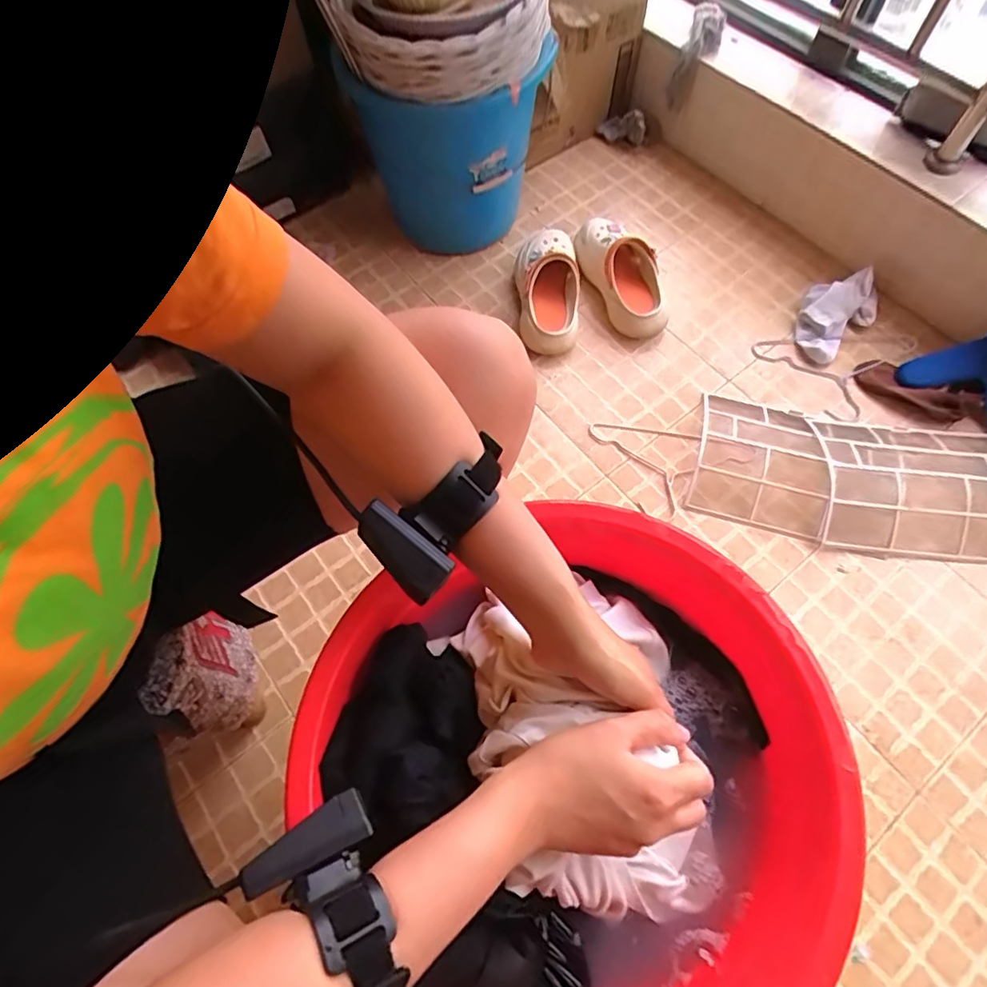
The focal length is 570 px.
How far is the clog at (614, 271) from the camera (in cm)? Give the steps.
Edges: (591, 218), (659, 333)
True span ≈ 24.8 cm
Apparent span = √((659 - 591)² + (333 - 218)²) = 134 px
Distance from the camera = focal length × true span / apparent span = 570 × 24.8 / 134 = 105.5 cm
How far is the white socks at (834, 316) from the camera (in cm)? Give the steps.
Edges: (795, 346), (873, 272)
True span ≈ 19.5 cm
Apparent span = √((873 - 795)² + (346 - 272)²) = 108 px
Distance from the camera = focal length × true span / apparent span = 570 × 19.5 / 108 = 102.9 cm
